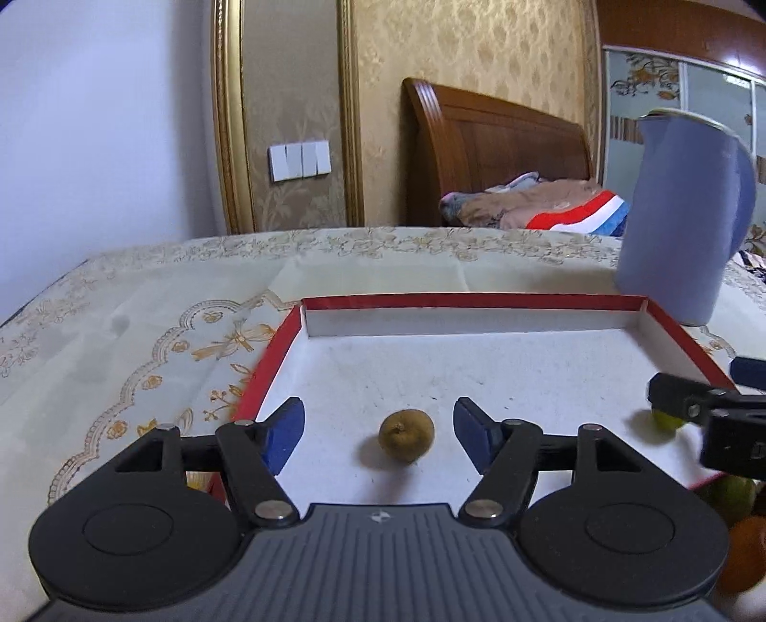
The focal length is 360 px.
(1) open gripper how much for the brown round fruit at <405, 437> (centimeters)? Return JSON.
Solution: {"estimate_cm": 2.9}
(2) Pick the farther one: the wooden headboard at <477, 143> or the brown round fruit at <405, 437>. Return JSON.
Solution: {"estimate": "wooden headboard"}
